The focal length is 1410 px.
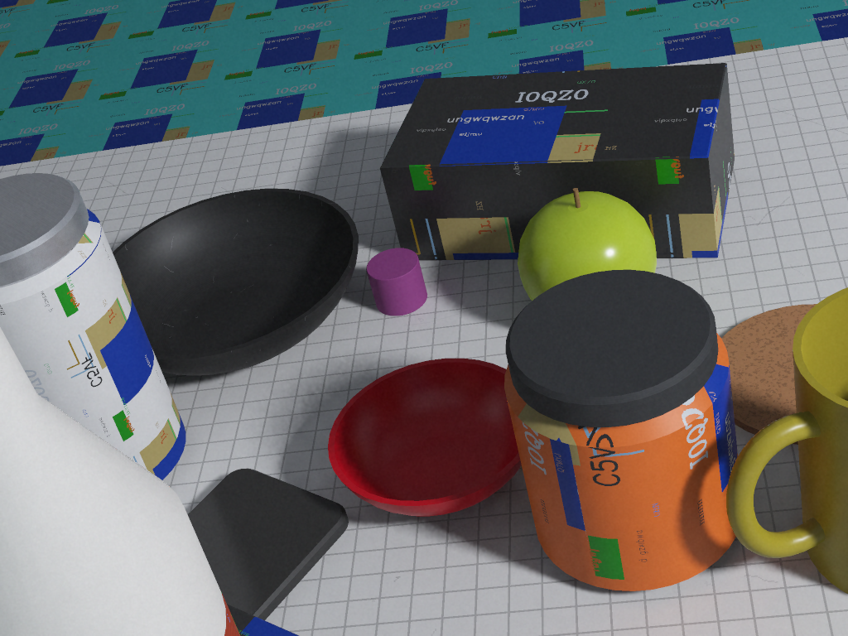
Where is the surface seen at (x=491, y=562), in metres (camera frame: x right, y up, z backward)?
(0.029, -0.104, -0.601)

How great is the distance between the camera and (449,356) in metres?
0.717

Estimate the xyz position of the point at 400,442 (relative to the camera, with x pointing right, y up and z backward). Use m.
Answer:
(-0.011, -0.059, -0.666)

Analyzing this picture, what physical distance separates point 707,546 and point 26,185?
1.097ft

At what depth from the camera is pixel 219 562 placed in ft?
2.044

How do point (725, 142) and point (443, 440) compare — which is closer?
point (443, 440)

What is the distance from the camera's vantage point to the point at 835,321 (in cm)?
54.3

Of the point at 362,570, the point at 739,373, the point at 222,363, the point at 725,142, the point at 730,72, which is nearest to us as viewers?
the point at 362,570

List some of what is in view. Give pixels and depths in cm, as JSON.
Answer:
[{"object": "box", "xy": [557, 144], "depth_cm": 73.5}]

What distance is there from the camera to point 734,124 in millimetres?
833

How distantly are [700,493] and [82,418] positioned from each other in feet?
0.912

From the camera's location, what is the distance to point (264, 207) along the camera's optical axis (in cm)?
81.0

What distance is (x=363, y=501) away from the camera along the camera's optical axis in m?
0.647

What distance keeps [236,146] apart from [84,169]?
0.108 meters

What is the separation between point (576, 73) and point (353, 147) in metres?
0.176

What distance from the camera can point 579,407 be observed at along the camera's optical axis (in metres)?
0.514

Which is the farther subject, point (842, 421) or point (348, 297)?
point (348, 297)

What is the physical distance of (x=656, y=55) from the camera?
7.957ft
